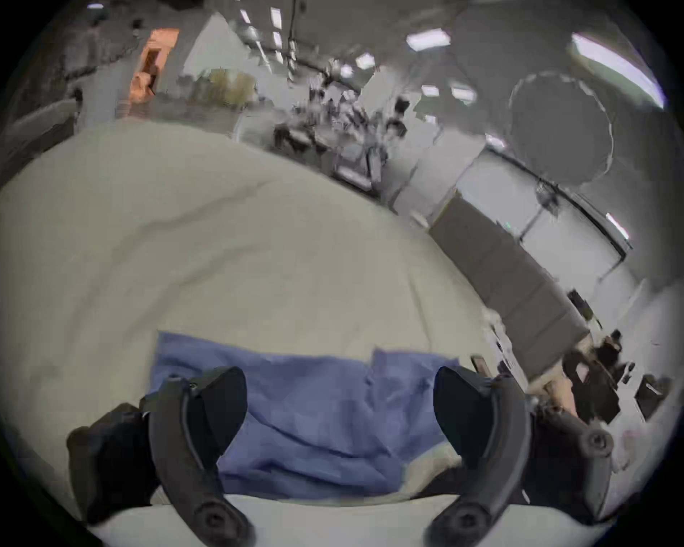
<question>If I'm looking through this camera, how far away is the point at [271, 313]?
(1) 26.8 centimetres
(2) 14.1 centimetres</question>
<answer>(1)</answer>
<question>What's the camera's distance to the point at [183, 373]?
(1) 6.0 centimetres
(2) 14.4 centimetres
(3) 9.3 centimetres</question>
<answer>(2)</answer>
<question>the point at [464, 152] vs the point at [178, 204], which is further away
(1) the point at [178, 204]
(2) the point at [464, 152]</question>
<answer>(2)</answer>
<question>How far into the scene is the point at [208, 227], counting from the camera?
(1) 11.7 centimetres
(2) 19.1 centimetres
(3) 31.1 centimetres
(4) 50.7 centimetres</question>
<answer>(3)</answer>
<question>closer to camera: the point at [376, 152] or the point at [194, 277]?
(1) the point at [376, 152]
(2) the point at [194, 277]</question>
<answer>(2)</answer>
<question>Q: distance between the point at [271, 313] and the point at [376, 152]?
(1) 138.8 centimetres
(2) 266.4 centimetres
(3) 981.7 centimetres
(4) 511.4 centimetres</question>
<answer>(2)</answer>
